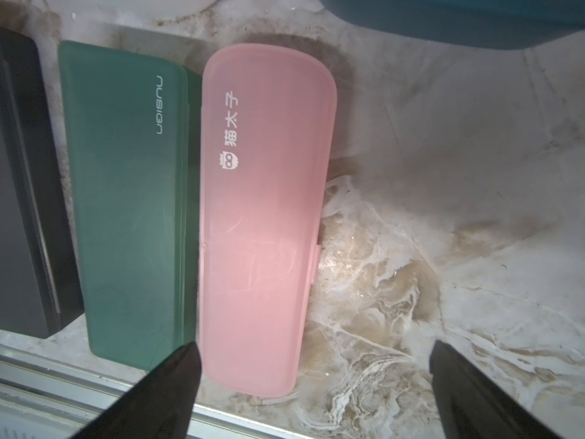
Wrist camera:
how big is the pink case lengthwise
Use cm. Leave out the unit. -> 21.5
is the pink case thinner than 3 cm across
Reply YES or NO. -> NO.
